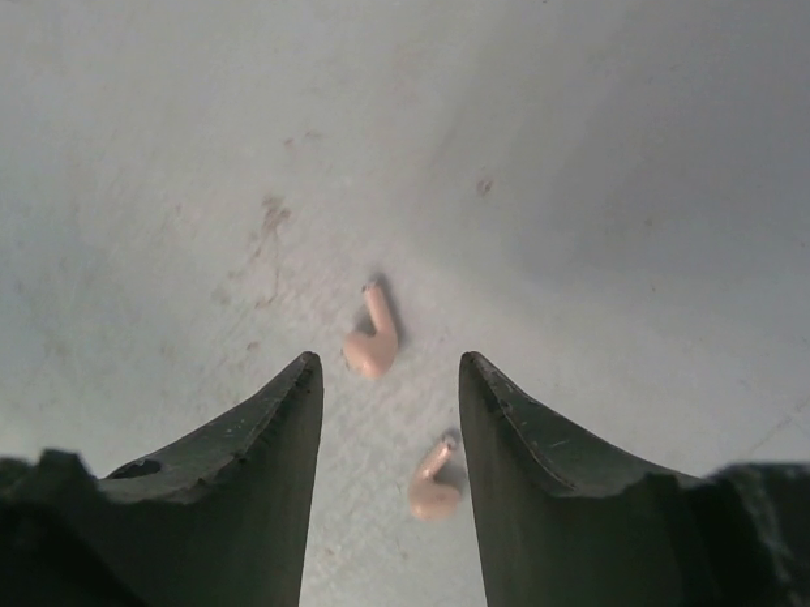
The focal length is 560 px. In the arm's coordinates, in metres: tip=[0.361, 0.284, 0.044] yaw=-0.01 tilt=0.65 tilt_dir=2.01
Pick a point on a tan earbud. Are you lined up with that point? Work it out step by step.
Tan earbud: at (368, 349)
Where the gripper would land, going straight down: (426, 314)
Error right in the picture ≈ -0.017 m
Error up in the picture ≈ -0.009 m
Picture right, in the arm's axes = (cos(yaw), sin(yaw)) = (cos(-0.01), sin(-0.01)) = (1.000, -0.010)
Picture up, in the arm's axes = (-sin(yaw), cos(yaw)) = (0.010, 1.000)
Move = error right × picture right + error up × picture up = -0.017 × (1.000, -0.010) + (-0.009) × (0.010, 1.000) = (-0.017, -0.009) m
New position = tip + move = (0.361, 0.284) + (-0.017, -0.009) = (0.344, 0.275) m
Length of the move = √((-0.017)² + (-0.009)²) = 0.019 m
Lined up (within 0.02 m)? 0.019 < 0.02, so yes
